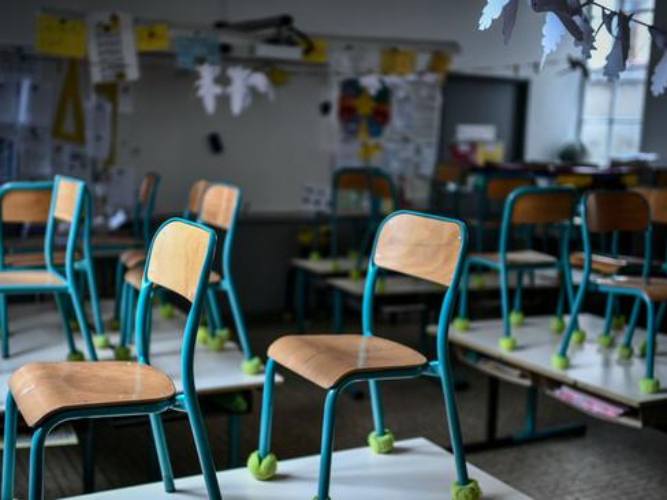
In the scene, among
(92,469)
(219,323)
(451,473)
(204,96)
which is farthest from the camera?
(204,96)

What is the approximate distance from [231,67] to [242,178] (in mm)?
768

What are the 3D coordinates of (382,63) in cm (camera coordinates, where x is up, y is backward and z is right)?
(136, -576, 35)

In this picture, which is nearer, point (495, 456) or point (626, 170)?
point (495, 456)

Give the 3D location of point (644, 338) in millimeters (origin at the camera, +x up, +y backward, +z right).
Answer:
(-369, -3333, 1299)

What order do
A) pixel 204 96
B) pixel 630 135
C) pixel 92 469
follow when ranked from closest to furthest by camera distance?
pixel 92 469
pixel 204 96
pixel 630 135

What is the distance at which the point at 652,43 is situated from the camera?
2553 mm

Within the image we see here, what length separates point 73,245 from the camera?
2.61m

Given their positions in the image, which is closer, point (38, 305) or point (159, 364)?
point (159, 364)

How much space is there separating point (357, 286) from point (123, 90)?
6.76ft

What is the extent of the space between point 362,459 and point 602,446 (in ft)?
5.42

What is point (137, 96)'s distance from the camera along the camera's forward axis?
16.5 ft

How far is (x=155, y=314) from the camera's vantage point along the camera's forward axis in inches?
144

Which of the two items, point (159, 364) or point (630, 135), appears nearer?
point (159, 364)

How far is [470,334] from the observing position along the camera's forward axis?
11.0 ft

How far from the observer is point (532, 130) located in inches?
277

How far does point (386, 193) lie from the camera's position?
16.9 ft

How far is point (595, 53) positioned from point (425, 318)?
2224 millimetres

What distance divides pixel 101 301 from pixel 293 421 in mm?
1214

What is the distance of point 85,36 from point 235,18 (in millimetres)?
1155

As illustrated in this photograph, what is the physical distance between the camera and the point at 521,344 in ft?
10.4

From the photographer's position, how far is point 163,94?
16.8 ft

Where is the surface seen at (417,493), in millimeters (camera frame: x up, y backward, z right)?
(-582, -1890, 200)
